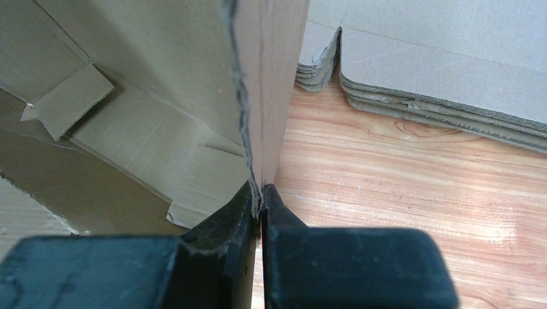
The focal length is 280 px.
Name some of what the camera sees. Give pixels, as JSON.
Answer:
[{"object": "upright cardboard wall", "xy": [271, 77]}]

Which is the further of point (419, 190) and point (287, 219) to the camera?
point (419, 190)

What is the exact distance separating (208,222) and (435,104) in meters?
0.152

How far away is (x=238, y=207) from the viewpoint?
10.2cm

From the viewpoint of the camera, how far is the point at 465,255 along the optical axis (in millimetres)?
176

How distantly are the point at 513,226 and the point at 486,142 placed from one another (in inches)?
2.24

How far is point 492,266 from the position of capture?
173mm

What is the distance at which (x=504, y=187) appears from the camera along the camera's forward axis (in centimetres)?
18.2

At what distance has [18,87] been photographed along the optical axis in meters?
0.206

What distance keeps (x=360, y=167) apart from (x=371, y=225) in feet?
0.132

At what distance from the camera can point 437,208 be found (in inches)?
7.22

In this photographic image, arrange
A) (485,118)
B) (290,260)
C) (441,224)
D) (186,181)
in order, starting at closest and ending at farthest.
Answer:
(290,260) < (485,118) < (441,224) < (186,181)

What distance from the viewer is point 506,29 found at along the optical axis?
18.9 cm

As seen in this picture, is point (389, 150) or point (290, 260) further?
point (389, 150)

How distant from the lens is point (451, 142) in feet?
0.627

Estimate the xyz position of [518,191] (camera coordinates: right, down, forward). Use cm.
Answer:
(16.4, 2.6, 18.1)

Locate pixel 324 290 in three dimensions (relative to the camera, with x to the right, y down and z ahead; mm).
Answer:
(6, 15, 30)

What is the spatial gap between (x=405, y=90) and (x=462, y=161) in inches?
2.83
